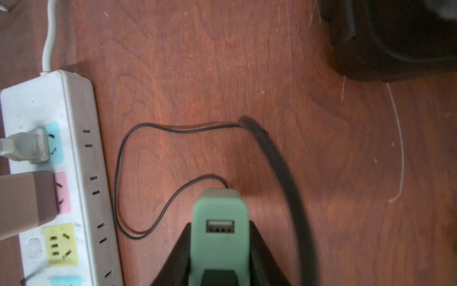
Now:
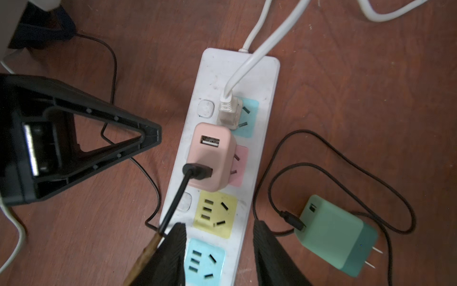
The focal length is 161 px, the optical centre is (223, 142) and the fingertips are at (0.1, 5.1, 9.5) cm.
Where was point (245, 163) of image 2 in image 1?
[67, 187]
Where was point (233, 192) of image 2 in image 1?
[67, 220]
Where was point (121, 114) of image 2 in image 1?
out of view
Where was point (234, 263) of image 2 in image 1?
[90, 283]
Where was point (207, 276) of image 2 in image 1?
out of view
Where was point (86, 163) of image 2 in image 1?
out of view
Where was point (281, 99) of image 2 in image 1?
[106, 101]
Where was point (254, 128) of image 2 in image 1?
[62, 150]
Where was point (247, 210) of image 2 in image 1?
[84, 229]
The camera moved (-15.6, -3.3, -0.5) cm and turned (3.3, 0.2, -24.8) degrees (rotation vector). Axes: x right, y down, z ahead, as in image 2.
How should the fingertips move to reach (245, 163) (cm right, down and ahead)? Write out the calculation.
Same point in image 1: (67, 187)
Lens distortion: small
Without the rotation = (67, 187) rotated by (-3.3, -0.2, 24.8) degrees = (59, 126)
Disparity in x = 59 − 245 = -186 px
Pixels from centre = 59 − 223 = -164 px
Depth = (focal length × move right − pixels from centre × move ahead) / disparity = (161 × (-15.6) − (-164) × (-0.5)) / (-186) = (-2511.6 − 82) / (-186) = -2593.6 / (-186) = 13.9 cm
Right of the camera = (x − centre x) × depth / focal length = (245 − 223) × 13.9 / 161 = 1.9 cm
Down from the camera = (y − centre y) × depth / focal length = (163 − 142) × 13.9 / 161 = 1.8 cm
Offset = (right, down, depth) − fingertips = (1.9, 1.8, 13.9) − (0.1, 5.1, 9.5) = (1.8, -3.3, 4.4) cm
Would closing now pinch that exact spot? no
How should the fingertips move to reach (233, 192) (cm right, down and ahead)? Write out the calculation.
Same point in image 1: (67, 220)
Lens distortion: small
Without the rotation = (67, 220) rotated by (-3.3, -0.2, 24.8) degrees = (42, 156)
Disparity in x = 42 − 233 = -191 px
Pixels from centre = 42 − 223 = -181 px
Depth = (focal length × move right − pixels from centre × move ahead) / disparity = (161 × (-15.6) − (-181) × (-0.5)) / (-191) = (-2511.6 − 90.5) / (-191) = -2602.1 / (-191) = 13.6 cm
Right of the camera ≈ 0.9 cm
Down from the camera ≈ 4.0 cm
Offset = (right, down, depth) − fingertips = (0.9, 4.0, 13.6) − (0.1, 5.1, 9.5) = (0.8, -1.1, 4.1) cm
Would closing now pinch that exact spot? no
